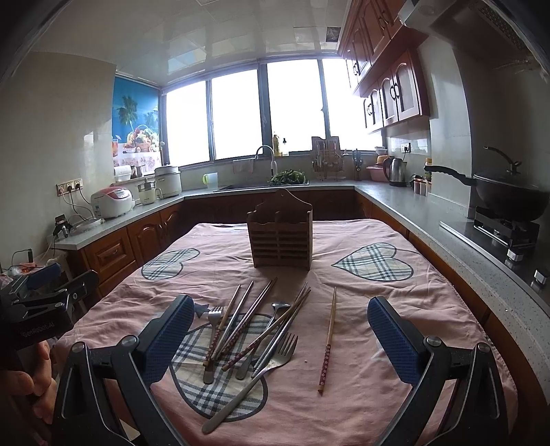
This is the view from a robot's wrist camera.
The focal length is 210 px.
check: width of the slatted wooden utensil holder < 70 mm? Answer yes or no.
no

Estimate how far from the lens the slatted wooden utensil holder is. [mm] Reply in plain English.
Looks like 474 mm.

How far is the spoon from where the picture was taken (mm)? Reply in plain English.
About 368 mm.

